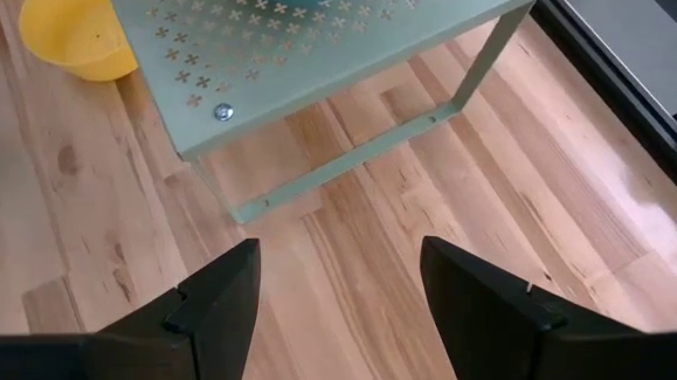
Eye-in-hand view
- How do I reposition the tool tip sideways and up or down so it's aimed at the yellow bowl at (73,35)? Roughly is fine.
- left 0.26 m, up 0.07 m
- What's the depth of the yellow bowl at (73,35) in this frame? Roughly is fine.
- 0.39 m
